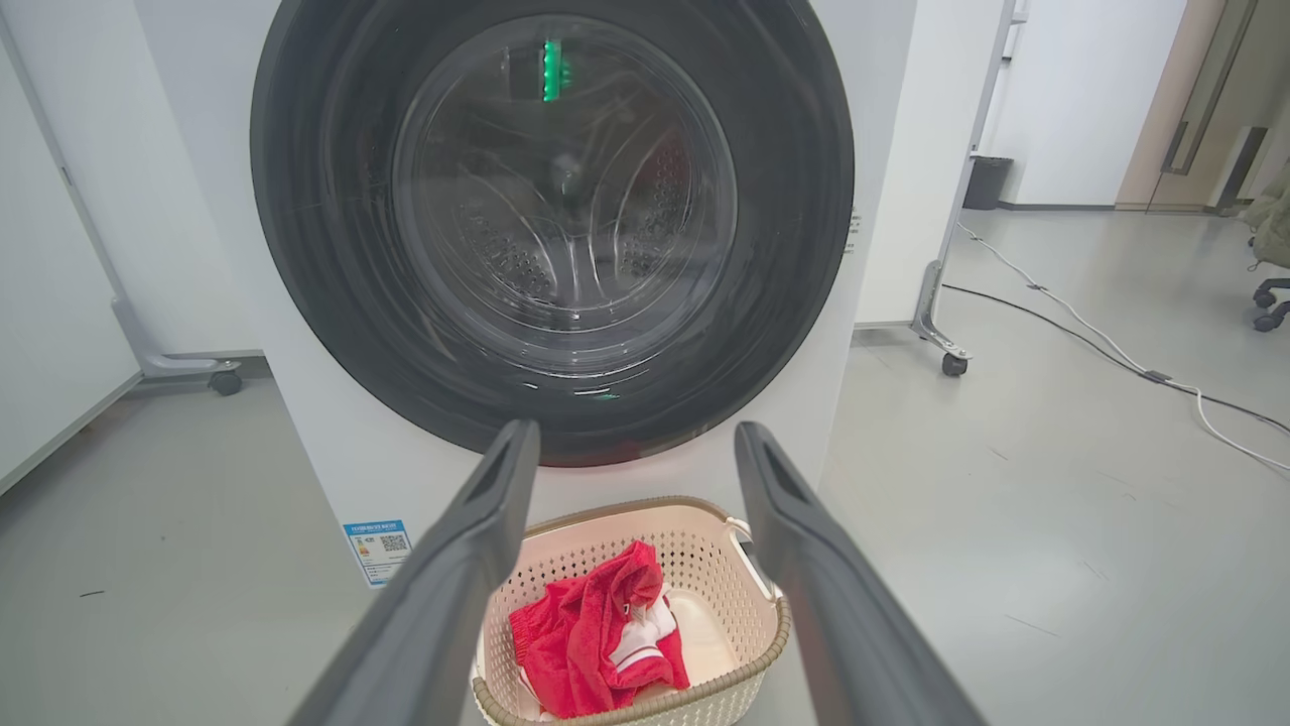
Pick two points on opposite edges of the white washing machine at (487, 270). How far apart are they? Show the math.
Physical span ≈ 58.3 cm
Edge pixels: (234, 270), (859, 270)
Apparent span = 859 − 234 = 625 px
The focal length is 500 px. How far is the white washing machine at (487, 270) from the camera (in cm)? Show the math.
Depth = focal length × physical span / apparent span = 500 × 58.3 / 625 = 46.6 cm
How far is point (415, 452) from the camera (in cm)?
53.3
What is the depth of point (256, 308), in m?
0.445
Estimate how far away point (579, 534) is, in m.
0.567
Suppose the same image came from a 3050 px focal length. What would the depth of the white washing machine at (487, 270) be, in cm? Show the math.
Depth = focal length × physical span / apparent span = 3050 × 58.3 / 625 = 284.5 cm
